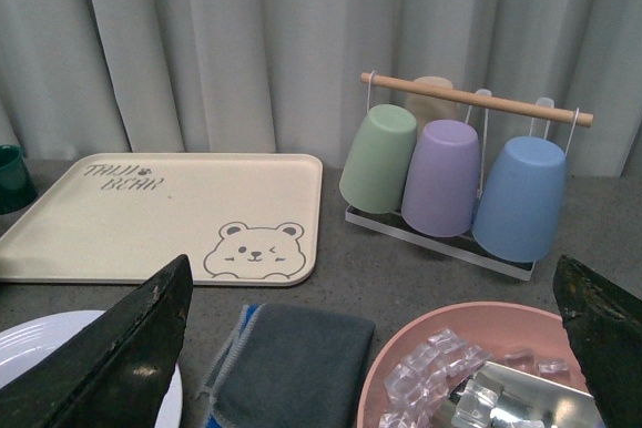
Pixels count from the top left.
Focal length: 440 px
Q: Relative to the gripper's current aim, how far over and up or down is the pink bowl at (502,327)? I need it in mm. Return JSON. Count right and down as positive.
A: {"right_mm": 123, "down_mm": 199}
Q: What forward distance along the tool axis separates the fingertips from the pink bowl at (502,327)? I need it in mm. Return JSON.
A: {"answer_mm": 149}
